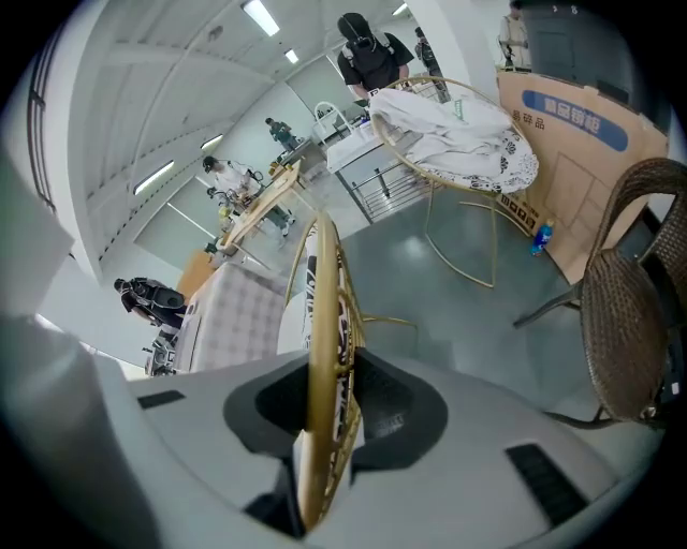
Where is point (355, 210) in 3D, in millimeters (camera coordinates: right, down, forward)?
(165, -766, 1910)

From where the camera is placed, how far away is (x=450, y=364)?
0.550 meters

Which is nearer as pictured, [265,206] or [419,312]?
[419,312]

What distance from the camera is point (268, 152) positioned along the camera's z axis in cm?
464.0

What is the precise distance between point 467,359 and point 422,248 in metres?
0.616

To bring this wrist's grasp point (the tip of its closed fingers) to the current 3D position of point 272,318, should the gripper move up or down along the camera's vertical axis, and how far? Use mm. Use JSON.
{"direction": "down", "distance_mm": 153}

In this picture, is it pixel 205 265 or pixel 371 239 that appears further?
pixel 205 265

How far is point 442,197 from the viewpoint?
94.8 cm

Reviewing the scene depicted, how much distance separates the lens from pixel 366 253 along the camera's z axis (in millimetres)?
1077

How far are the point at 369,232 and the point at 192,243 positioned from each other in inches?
207.35

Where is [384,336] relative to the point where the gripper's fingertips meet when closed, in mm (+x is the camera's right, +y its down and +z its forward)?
(219, 265, 657)

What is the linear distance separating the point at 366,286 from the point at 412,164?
2.302ft

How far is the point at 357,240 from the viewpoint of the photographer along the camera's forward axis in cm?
118.0

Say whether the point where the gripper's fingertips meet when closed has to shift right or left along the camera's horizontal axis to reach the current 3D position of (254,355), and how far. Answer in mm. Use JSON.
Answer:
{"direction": "left", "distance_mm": 329}

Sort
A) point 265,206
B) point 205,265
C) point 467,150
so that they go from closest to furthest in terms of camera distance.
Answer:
point 467,150
point 265,206
point 205,265

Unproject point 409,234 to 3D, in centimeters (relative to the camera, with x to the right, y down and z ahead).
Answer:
(42.4, -24.4, 96.5)

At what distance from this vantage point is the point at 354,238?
1.206 metres

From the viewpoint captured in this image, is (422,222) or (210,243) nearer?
(422,222)

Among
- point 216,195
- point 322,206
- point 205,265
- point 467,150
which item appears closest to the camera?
point 467,150

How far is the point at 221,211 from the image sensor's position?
1.642 metres

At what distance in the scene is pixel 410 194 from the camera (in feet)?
4.594

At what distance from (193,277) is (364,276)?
449.1 centimetres

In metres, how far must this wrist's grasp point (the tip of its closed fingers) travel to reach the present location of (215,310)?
0.580

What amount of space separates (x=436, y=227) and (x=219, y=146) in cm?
688.1

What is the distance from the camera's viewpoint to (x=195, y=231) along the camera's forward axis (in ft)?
12.688

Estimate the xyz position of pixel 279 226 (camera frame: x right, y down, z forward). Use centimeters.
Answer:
(-110.1, -80.8, 267.2)

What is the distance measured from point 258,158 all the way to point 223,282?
6.341m
